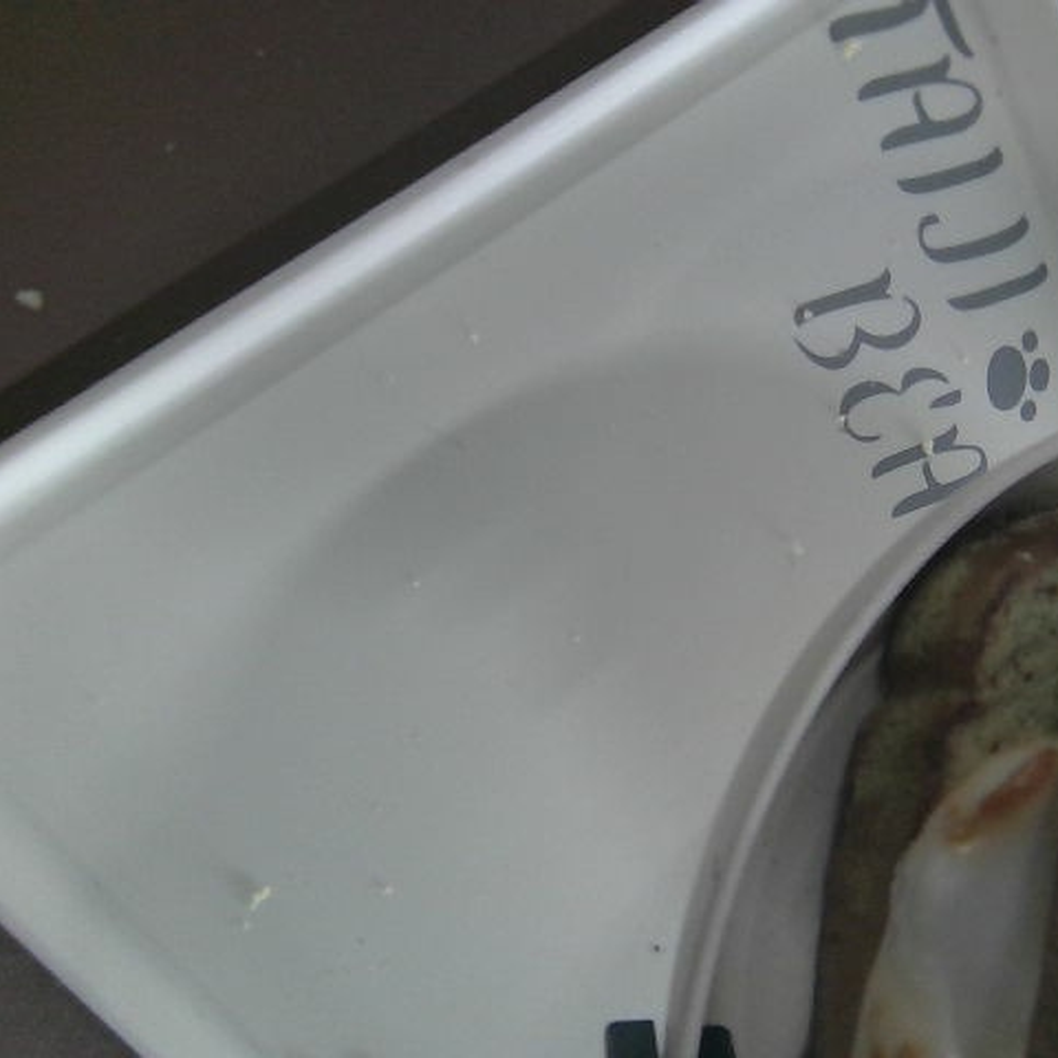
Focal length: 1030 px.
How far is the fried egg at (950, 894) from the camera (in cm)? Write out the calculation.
True span ≈ 2.1 cm
Endpoints: (891, 884), (1050, 912)
Apparent span = √((1050 - 891)² + (912 - 884)²) = 161 px
Depth = focal length · true span / apparent span = 1030 · 2.1 / 161 = 13.4 cm
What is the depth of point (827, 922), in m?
0.162
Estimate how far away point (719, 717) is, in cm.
22.1
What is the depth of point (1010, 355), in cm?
23.6
